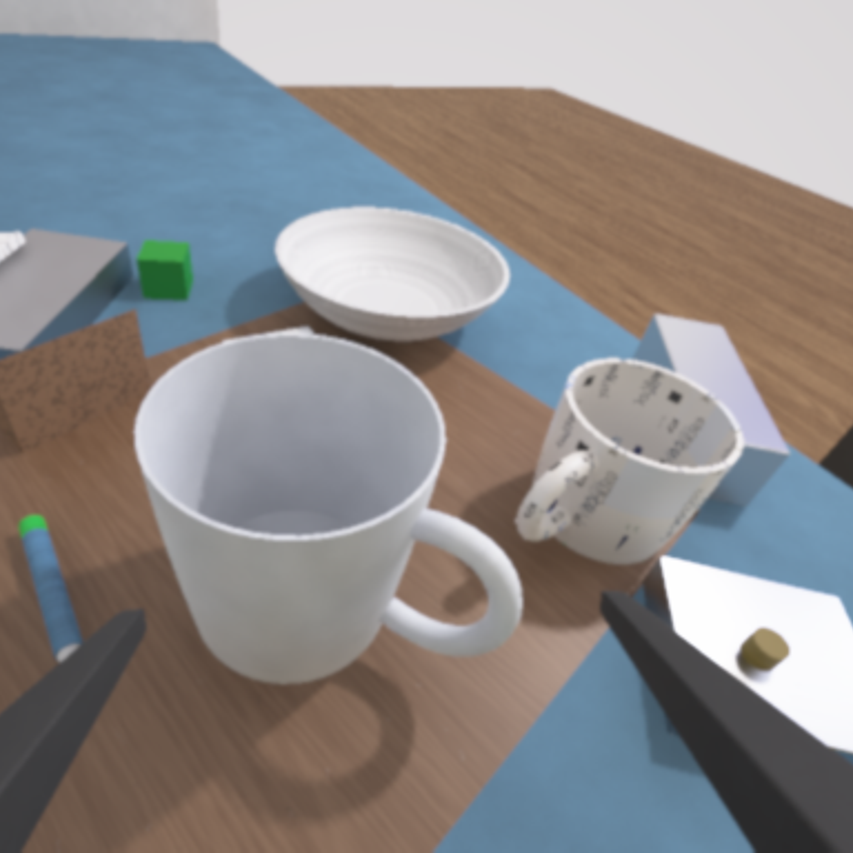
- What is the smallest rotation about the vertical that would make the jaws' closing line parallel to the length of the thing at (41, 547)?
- About 58°.
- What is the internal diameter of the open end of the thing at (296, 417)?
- About 9.0 cm.
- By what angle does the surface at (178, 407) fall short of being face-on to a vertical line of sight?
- About 88°.
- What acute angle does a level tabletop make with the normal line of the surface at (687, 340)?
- About 90°.
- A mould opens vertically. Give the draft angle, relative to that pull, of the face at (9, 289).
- About 90°.
